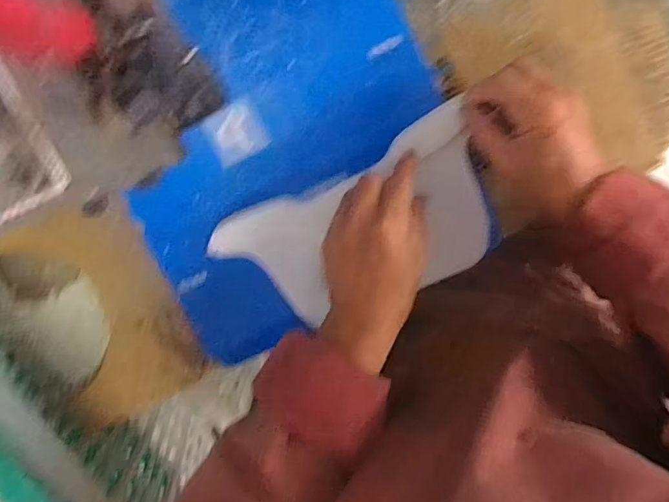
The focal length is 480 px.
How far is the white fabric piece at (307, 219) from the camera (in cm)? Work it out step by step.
Edges: (208, 254), (463, 119)
True size ≈ 25.9 cm
Size in the image = √((463 − 208)² + (254 − 119)²) = 289 px
Distance from the camera = focal length × true size ÷ size in the image = 480 × 25.9 ÷ 289 = 43.0 cm
